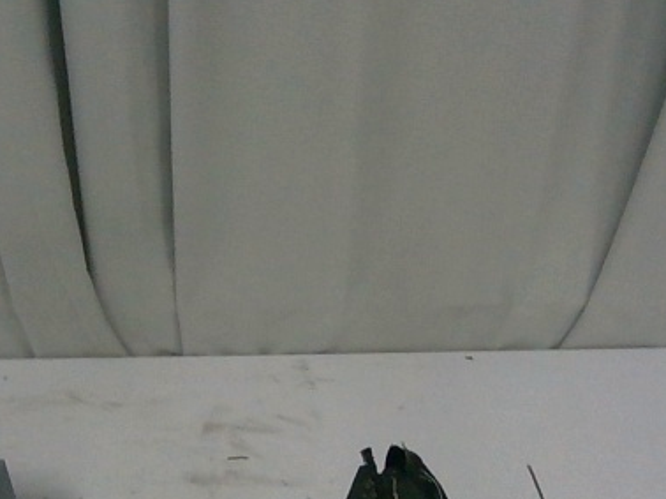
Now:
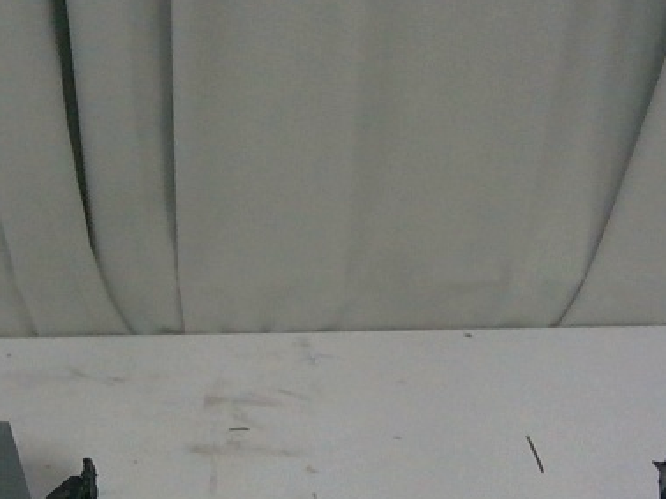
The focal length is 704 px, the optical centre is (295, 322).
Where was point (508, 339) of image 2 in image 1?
[509, 361]
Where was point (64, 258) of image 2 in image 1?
[60, 281]
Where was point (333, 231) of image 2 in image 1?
[333, 255]
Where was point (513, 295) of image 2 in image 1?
[515, 317]
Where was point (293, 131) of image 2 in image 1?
[292, 156]
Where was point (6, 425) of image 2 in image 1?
[1, 463]
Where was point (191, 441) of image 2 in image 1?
[189, 470]
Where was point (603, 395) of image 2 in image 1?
[605, 421]
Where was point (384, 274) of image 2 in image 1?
[385, 296]
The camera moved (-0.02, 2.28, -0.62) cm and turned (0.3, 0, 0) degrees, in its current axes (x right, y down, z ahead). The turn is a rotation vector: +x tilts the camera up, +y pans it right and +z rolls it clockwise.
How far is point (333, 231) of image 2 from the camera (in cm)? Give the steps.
Match in image 1: (333, 255)
Lens distortion: small
Without the rotation = (333, 255) rotated by (-0.3, 0, 0) degrees = (333, 259)
Shift in y = 259 - 231 = 28 px
Pixels from centre = 259 - 322 = -63 px
Depth = (focal length × move down - pixels from centre × move ahead) / shift = (704 × 2.28 - (-63) × (-0.62)) / 28 = (1605.12 - 39.06) / 28 = 1566.06 / 28 = 55.9 cm
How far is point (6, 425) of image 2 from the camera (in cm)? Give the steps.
Match in image 1: (1, 463)
Lens distortion: small
Without the rotation = (1, 463) rotated by (-0.3, 0, 0) degrees = (1, 467)
Shift in y = 467 - 425 = 42 px
Pixels from centre = 467 - 322 = 145 px
Depth = (focal length × move down - pixels from centre × move ahead) / shift = (704 × 2.28 - 145 × (-0.62)) / 42 = (1605.12 - (-89.9)) / 42 = 1695.02 / 42 = 40.4 cm
